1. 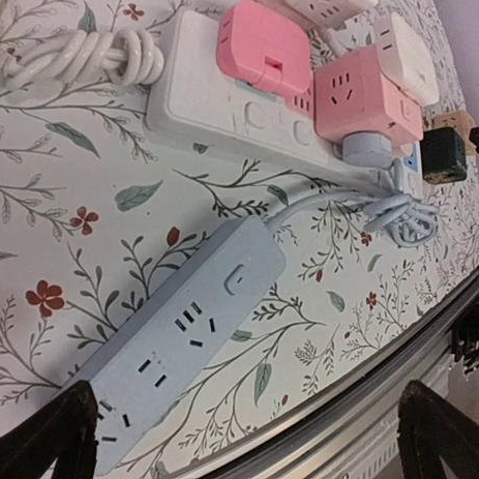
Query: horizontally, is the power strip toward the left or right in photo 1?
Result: left
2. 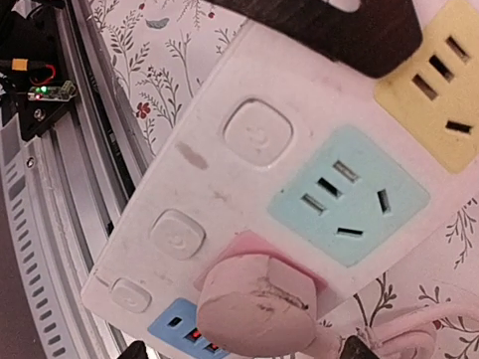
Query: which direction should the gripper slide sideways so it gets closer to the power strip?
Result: right
